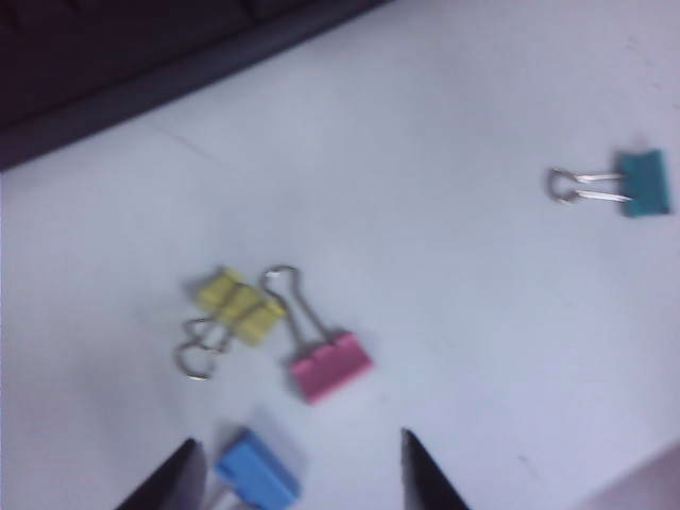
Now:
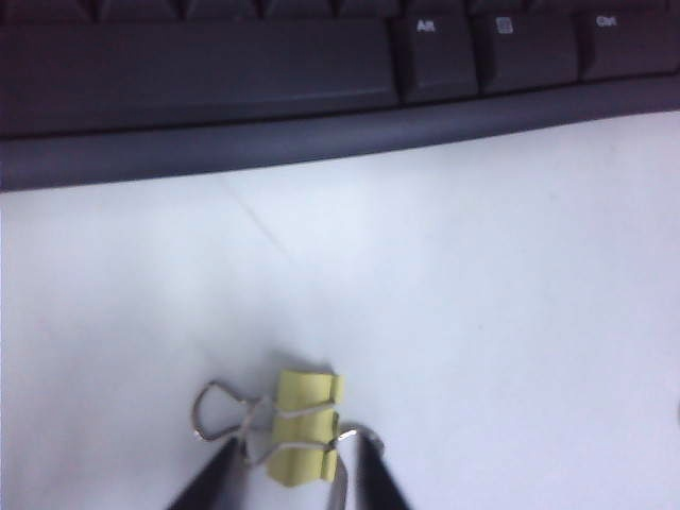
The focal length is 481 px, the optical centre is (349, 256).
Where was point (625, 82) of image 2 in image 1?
out of view
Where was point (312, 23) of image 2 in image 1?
out of view
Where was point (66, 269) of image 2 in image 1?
[70, 211]
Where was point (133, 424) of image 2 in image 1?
[152, 295]
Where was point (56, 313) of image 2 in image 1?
[75, 241]
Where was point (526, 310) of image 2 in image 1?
[406, 146]
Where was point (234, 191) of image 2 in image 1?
[165, 126]
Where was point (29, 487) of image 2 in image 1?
[97, 352]
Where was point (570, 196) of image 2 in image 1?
[417, 53]
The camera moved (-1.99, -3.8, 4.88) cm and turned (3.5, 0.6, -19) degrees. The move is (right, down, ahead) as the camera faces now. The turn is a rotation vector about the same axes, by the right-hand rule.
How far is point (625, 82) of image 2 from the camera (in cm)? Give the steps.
In image 1: out of view, so can't triangulate
Depth by eye: about 14.0 cm
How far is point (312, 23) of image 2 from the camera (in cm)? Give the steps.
In image 1: out of view, so can't triangulate
Depth by eye: about 11.3 cm
